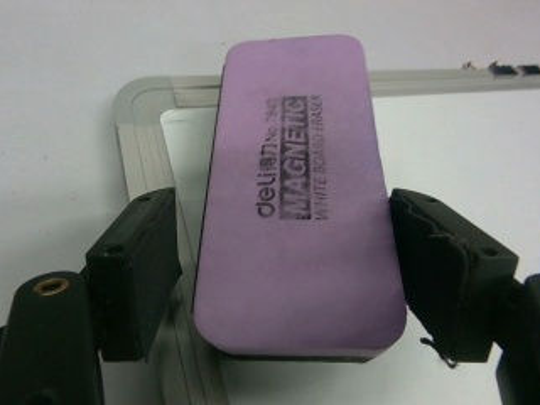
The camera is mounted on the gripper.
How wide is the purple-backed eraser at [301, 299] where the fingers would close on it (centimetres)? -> 4.5 cm
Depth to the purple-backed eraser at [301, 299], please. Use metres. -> 0.079 m
